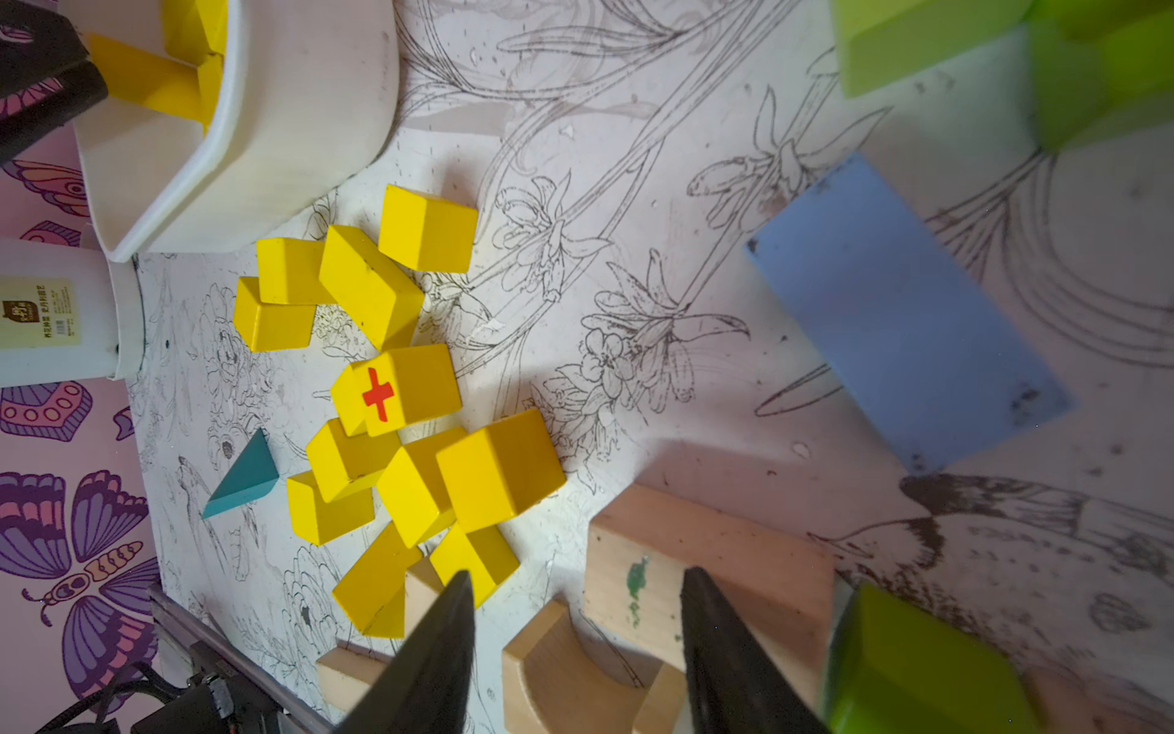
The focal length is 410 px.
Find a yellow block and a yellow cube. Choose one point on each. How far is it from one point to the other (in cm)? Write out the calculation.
Yellow block: pixel (376, 294), depth ≈ 18.6 cm
Yellow cube: pixel (499, 467), depth ≈ 13.5 cm
Offset across the image ≈ 8.8 cm
Depth offset = 18.6 - 13.5 = 5.1 cm
Straight-line distance = sqrt(offset across the image^2 + depth offset^2) = sqrt(8.8^2 + 5.1^2) = 10.2 cm
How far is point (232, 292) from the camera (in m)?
0.313
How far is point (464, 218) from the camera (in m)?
0.162
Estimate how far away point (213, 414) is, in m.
0.366
